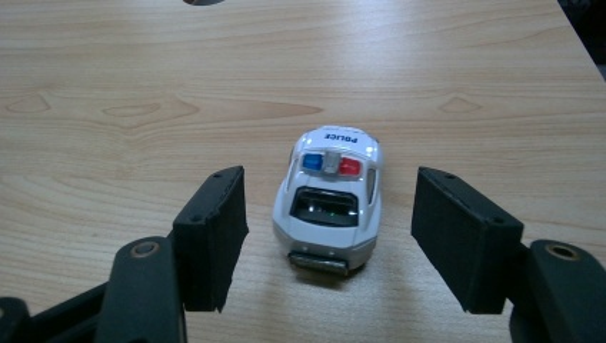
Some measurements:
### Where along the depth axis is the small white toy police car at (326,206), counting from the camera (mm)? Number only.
112

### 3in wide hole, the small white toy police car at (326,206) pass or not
Yes

